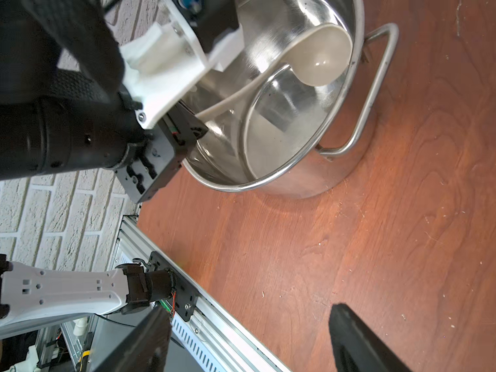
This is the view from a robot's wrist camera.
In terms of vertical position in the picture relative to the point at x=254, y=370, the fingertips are further up.
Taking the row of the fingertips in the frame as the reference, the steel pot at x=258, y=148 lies above it.
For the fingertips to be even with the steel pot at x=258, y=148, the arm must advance 36cm.
